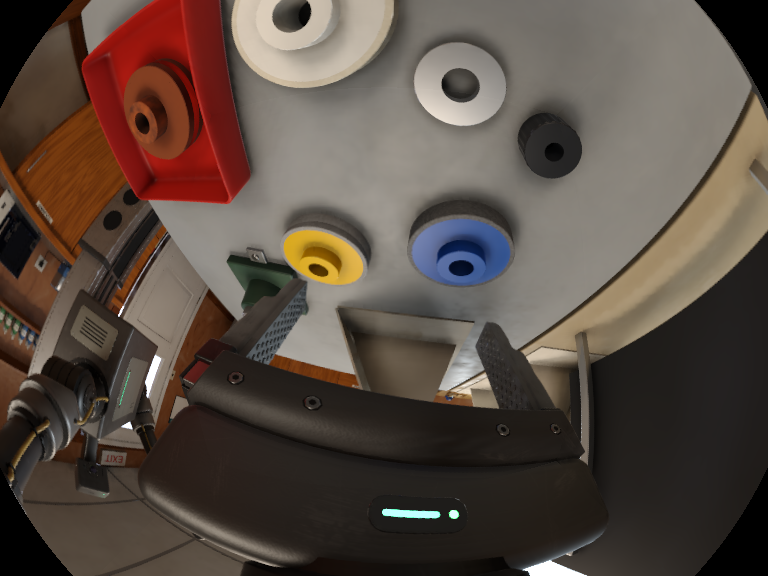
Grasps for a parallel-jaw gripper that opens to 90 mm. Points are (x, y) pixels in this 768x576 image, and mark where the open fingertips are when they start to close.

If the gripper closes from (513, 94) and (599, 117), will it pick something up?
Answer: No

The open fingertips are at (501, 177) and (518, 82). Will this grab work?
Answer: No

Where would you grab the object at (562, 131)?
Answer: [[511, 167], [581, 116]]

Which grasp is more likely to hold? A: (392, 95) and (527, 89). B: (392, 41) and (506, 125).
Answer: A

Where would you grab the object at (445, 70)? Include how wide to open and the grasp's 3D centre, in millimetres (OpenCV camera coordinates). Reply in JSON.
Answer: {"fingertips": [[400, 101], [520, 68]], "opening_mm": 72, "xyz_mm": [41, -112, 103]}

